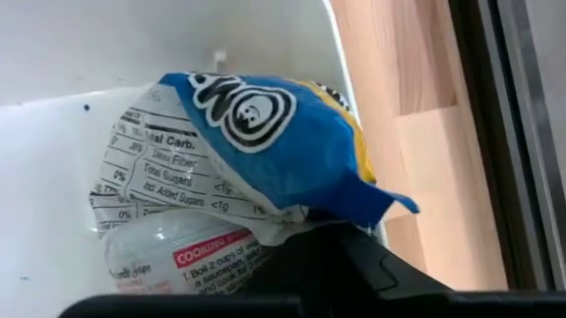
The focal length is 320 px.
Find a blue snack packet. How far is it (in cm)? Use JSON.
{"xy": [279, 132], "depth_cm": 8.3}
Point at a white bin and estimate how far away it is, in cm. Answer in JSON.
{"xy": [74, 47], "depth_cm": 14.3}
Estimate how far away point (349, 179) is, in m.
0.082
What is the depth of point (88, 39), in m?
0.145
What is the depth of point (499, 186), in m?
0.194
